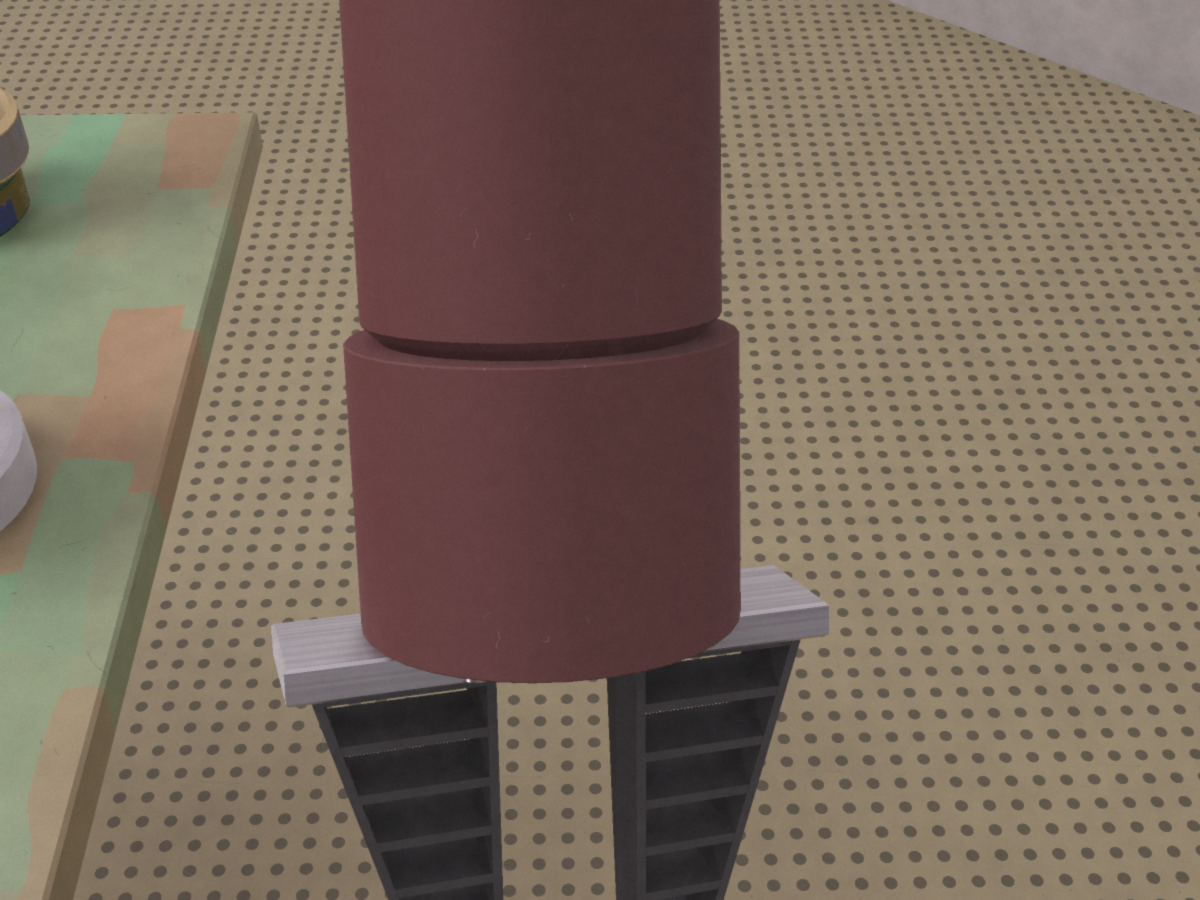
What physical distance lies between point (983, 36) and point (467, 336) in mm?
2760

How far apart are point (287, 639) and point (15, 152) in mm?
742

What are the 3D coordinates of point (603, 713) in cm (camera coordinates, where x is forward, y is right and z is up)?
(168.2, 0.4, -29.2)

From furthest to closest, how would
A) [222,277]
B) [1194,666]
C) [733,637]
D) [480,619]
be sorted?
1. [1194,666]
2. [222,277]
3. [733,637]
4. [480,619]

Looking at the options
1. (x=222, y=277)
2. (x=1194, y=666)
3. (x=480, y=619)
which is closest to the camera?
(x=480, y=619)

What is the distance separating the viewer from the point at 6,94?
90.0cm

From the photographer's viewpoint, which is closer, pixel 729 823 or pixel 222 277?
pixel 729 823

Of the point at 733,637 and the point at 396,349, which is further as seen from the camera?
the point at 733,637

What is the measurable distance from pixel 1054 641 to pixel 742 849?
0.467 m

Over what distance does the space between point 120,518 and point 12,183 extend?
0.276 metres

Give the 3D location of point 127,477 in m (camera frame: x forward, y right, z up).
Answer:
(0.766, -0.238, -0.014)

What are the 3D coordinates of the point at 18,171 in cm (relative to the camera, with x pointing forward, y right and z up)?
(91.3, -35.0, 16.7)

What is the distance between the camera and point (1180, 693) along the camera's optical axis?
5.582ft

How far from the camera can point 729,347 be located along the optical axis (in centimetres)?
22.7

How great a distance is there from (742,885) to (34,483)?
97.7 centimetres

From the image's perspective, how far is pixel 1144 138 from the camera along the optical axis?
99.41 inches

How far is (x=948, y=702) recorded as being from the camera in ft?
5.553

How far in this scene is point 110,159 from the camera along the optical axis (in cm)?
97.5

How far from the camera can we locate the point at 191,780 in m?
1.620

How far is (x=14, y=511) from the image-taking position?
0.739 m

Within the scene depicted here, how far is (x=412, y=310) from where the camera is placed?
21.5cm

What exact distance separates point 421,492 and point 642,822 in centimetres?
7.4
